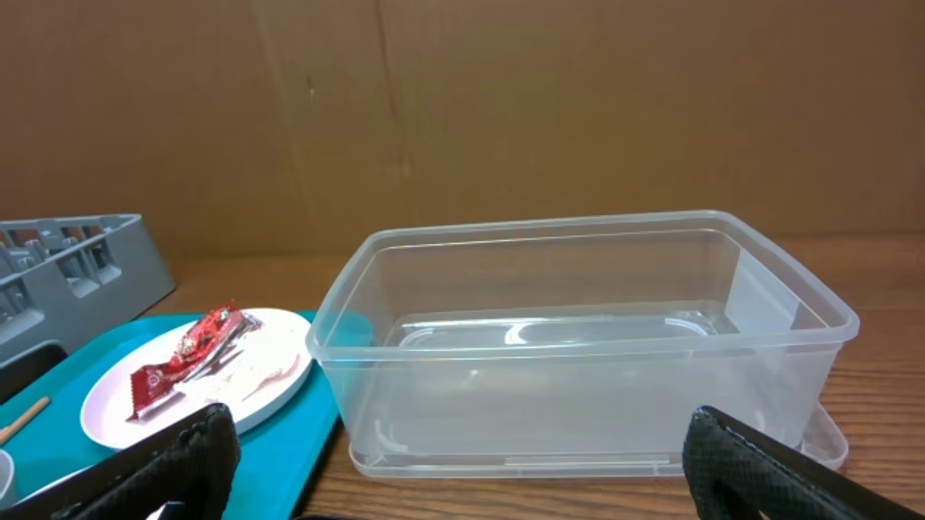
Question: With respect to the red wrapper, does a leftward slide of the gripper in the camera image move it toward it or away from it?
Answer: Toward it.

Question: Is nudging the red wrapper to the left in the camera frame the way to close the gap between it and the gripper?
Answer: No.

